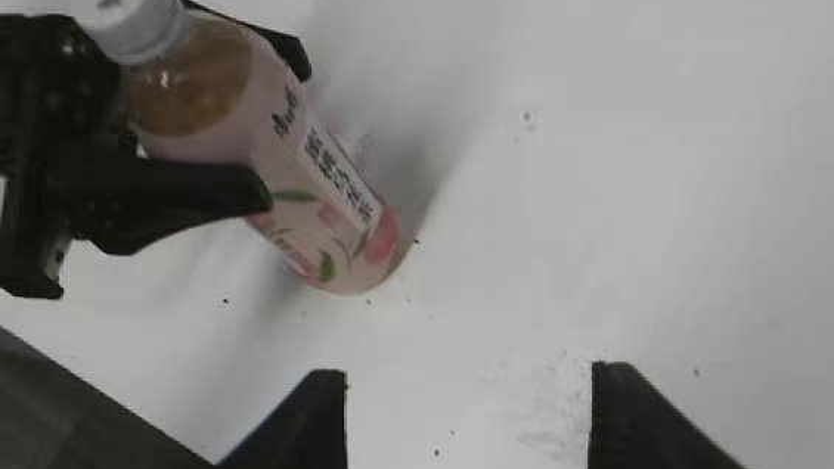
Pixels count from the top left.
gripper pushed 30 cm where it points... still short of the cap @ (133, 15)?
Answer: No.
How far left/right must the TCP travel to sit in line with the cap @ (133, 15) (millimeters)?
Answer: 107 mm to the left.
